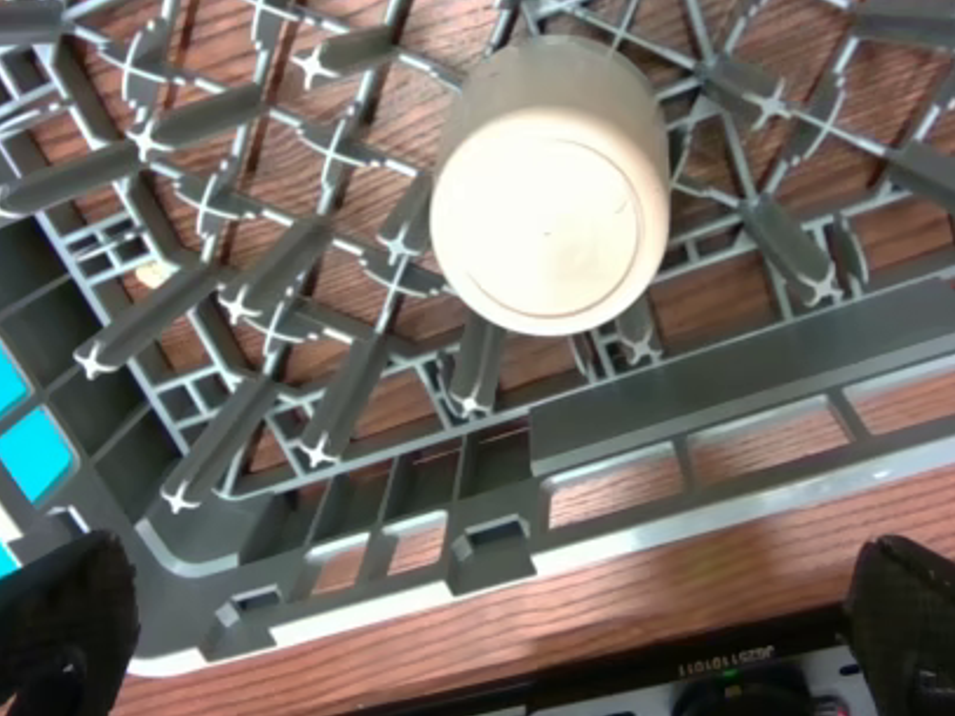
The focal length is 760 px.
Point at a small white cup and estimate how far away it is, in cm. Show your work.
Pixel: (550, 196)
Endpoints: (435, 186), (667, 186)
Apparent size = 667 - 435 = 232 px
True size ≈ 5.3 cm
Distance = focal length × true size / apparent size = 760 × 5.3 / 232 = 17.4 cm
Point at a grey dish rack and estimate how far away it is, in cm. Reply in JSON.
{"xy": [320, 545], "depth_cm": 28.8}
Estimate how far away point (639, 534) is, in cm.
23.0
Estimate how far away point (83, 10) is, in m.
0.267
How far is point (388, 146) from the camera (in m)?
0.291
